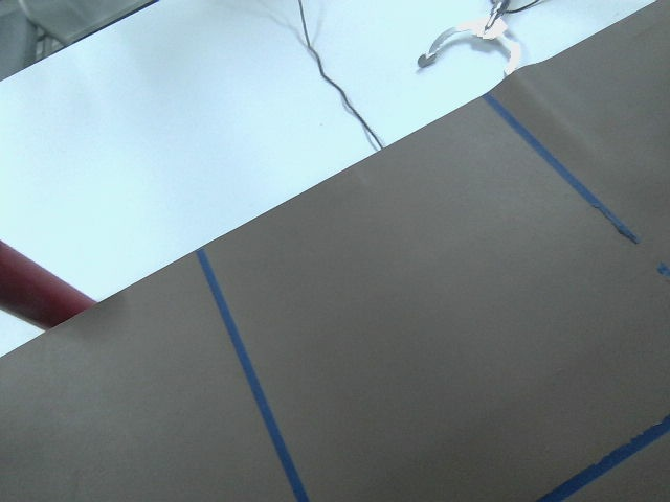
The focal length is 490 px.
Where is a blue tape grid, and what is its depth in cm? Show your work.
Position in the image: (496, 105)
Opposite edges: (484, 94), (636, 243)
Apparent span = sqrt((636 - 484)^2 + (243 - 94)^2) = 213 px
Actual span: about 25.3 cm
Distance from the camera = focal length * actual span / apparent span = 490 * 25.3 / 213 = 58.2 cm
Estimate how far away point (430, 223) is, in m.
0.545
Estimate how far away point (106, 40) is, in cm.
98.8
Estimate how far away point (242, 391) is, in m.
0.493
